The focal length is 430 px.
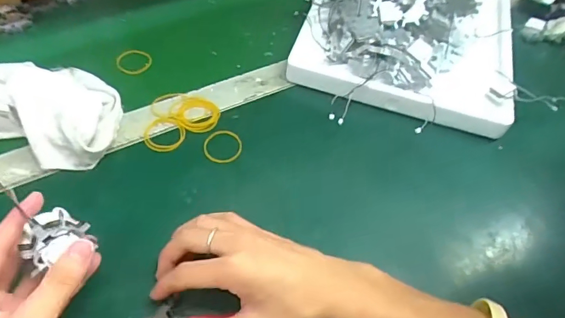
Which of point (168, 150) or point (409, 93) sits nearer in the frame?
point (168, 150)

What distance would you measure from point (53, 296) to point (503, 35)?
55.5cm

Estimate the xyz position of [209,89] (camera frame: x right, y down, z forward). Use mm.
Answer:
(-82, -77, 478)

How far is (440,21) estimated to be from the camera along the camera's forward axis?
1.631ft

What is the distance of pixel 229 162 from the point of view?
1.393 ft

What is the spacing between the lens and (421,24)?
0.516m

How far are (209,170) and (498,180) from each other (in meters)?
0.315

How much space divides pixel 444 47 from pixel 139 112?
0.350 meters

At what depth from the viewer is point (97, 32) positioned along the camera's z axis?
0.536 meters

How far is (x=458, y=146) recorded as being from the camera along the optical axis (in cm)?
48.1

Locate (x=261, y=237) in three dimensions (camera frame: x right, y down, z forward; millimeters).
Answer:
(-16, 60, 325)

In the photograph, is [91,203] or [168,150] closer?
[91,203]

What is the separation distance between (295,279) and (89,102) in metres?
0.262

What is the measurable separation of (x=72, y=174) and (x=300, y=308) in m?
0.244

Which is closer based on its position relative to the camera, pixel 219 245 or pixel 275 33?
pixel 219 245

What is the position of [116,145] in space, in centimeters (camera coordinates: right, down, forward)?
(-16.3, -1.4, 42.0)

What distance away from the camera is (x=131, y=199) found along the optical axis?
0.381 metres

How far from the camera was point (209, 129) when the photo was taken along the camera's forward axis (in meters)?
0.444

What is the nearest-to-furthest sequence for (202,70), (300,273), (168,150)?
(300,273), (168,150), (202,70)

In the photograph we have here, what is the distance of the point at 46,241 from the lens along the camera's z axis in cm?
28.1

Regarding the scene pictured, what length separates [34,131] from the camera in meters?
0.392

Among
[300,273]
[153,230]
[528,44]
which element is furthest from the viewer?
[528,44]

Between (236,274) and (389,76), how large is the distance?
0.930 feet
